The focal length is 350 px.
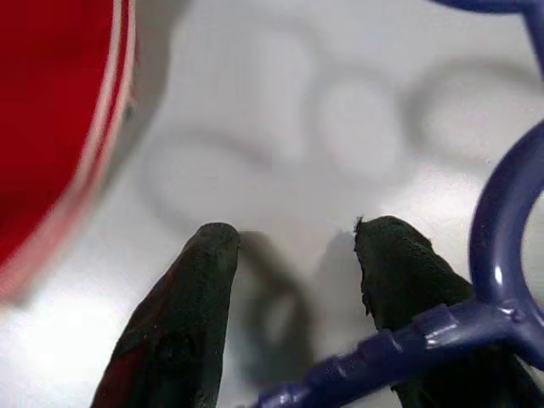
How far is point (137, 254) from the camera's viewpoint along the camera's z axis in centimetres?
11.0

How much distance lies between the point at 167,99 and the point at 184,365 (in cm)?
9.2

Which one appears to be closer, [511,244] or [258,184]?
[511,244]

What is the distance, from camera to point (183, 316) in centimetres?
6.4

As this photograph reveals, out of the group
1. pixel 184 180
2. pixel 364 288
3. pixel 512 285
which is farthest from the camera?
pixel 184 180

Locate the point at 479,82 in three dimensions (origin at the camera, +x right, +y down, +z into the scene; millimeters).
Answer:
(77, -44, 127)

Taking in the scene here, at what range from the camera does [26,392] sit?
0.100 metres

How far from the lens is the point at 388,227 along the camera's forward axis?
8.8 cm

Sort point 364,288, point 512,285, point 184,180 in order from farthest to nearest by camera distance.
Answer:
point 184,180, point 364,288, point 512,285

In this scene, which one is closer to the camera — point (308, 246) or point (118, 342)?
point (118, 342)

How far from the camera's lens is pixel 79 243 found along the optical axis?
10.9cm

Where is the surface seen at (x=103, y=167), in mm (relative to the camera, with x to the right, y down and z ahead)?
(-52, -10, 105)

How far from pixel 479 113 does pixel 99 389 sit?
138mm

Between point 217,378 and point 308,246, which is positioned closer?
point 217,378

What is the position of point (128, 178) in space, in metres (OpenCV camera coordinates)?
(-0.048, -0.007, 0.115)

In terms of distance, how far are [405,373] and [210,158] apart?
0.086 m

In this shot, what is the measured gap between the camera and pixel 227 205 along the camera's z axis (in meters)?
0.114

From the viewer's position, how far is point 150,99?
4.77 inches

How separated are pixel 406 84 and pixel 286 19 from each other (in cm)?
5.1

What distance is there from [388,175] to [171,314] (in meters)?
0.085

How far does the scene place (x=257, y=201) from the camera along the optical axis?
115 mm

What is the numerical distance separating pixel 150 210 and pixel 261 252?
3.9 centimetres

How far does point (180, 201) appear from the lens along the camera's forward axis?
0.374 feet
